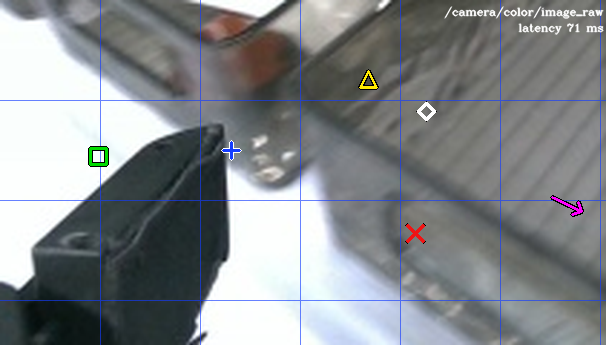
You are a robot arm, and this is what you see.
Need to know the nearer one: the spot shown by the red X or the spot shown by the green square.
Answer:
spot shown by the red X
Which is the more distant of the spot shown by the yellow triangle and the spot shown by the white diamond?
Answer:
spot shown by the white diamond
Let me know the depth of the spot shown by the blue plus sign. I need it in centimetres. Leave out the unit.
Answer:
23.8
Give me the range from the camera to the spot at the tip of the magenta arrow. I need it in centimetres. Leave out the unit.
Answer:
21.2
